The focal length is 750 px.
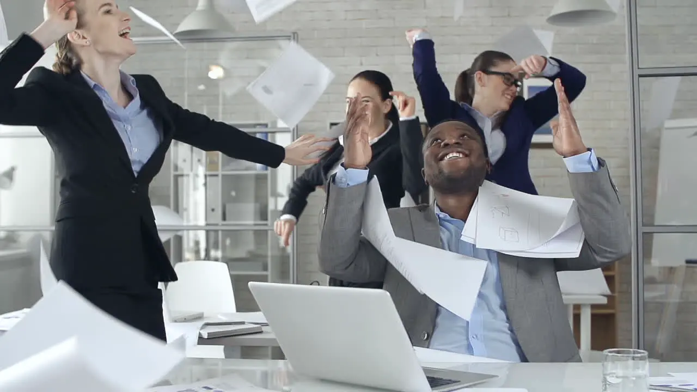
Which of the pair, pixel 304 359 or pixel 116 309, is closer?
pixel 304 359

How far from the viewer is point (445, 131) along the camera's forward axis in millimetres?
2039

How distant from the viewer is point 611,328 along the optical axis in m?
5.70

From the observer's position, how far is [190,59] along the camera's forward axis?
5191mm

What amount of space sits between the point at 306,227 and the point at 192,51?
174 centimetres

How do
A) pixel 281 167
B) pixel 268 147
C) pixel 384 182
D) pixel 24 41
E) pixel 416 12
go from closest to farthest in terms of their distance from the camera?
pixel 24 41, pixel 268 147, pixel 384 182, pixel 281 167, pixel 416 12

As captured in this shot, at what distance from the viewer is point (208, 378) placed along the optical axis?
1.27 meters

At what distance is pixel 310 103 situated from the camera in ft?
9.95

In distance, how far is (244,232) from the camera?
17.1 ft

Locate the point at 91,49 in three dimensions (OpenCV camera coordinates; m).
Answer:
(-0.63, -0.36, 1.86)

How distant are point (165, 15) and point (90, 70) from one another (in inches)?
188

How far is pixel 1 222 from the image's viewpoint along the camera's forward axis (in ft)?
16.2

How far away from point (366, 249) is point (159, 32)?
4.78 m

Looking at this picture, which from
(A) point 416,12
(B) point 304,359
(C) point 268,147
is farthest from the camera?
(A) point 416,12

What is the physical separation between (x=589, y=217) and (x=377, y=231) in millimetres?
514

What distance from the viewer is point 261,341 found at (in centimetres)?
233

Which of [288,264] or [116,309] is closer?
[116,309]

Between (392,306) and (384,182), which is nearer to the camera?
(392,306)

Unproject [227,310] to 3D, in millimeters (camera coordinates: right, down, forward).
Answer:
(-555, 522, 3451)

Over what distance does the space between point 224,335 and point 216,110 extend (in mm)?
3113

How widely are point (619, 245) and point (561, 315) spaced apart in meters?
0.22

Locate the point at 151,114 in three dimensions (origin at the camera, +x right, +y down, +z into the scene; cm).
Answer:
(-49, -20, 188)

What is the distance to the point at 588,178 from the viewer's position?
178 centimetres
